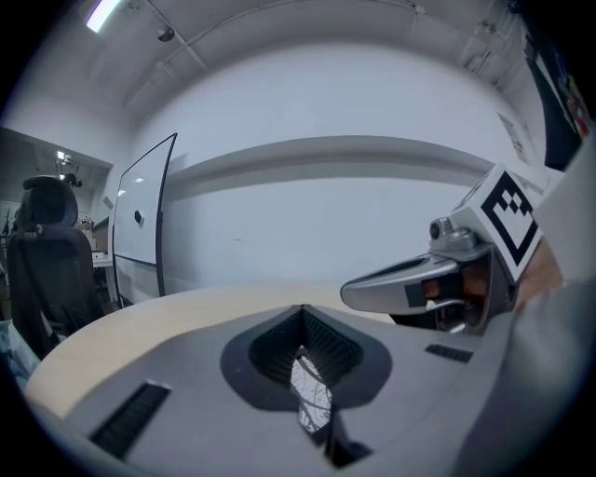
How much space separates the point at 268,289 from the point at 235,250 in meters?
0.385

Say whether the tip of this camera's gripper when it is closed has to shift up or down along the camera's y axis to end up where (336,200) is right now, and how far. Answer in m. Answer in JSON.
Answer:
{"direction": "up", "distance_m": 0.258}

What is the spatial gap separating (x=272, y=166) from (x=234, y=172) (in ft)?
0.943

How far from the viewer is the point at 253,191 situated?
0.849 metres

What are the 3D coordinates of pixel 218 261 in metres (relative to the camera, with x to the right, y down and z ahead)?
(-0.563, 0.170, 0.907)

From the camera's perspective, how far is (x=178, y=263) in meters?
0.999

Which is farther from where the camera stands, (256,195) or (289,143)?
(256,195)

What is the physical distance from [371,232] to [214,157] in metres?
1.040

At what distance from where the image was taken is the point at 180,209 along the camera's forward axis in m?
0.989

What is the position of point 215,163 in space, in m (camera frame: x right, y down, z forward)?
(-0.551, -0.494, 0.794)

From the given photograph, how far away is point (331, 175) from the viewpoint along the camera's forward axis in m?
0.757

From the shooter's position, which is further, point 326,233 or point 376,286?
point 326,233

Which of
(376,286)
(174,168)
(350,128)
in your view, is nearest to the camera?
(376,286)

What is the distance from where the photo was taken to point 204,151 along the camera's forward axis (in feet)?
2.493

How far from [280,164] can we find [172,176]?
89.5cm

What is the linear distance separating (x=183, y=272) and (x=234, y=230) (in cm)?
66.1

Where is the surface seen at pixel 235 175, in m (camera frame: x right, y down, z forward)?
(-0.435, -0.428, 0.876)

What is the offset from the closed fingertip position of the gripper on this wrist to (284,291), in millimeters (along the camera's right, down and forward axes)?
(-72, 202, 527)

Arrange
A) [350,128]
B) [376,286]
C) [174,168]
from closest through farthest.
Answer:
1. [376,286]
2. [350,128]
3. [174,168]

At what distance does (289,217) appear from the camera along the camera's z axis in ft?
2.638

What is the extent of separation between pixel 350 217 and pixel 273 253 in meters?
0.491

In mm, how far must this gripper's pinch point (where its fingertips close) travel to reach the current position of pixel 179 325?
466

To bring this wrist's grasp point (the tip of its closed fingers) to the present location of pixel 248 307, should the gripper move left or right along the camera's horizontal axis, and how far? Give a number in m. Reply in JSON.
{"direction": "left", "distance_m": 0.194}

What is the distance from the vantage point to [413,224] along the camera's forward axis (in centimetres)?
66.8

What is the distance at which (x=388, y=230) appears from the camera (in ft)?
2.284

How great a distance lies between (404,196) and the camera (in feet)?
2.224

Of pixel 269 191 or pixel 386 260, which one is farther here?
pixel 269 191
